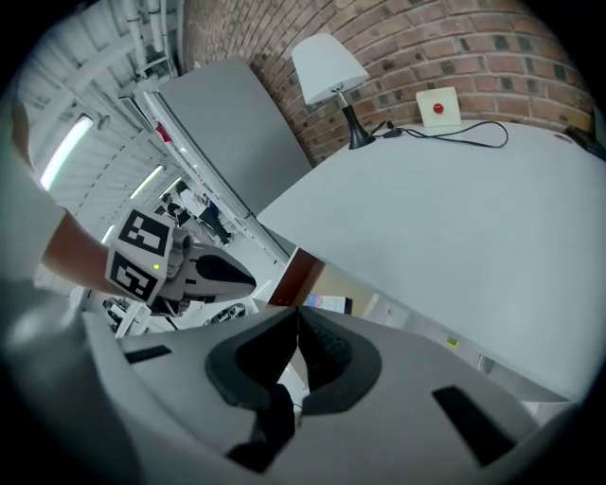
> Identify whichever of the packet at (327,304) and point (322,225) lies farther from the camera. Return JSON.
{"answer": "packet at (327,304)"}
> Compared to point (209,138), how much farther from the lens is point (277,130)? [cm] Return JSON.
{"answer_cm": 17.0}
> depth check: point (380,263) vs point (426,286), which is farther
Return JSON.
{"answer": "point (380,263)"}
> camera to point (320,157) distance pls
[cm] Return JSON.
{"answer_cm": 86.0}
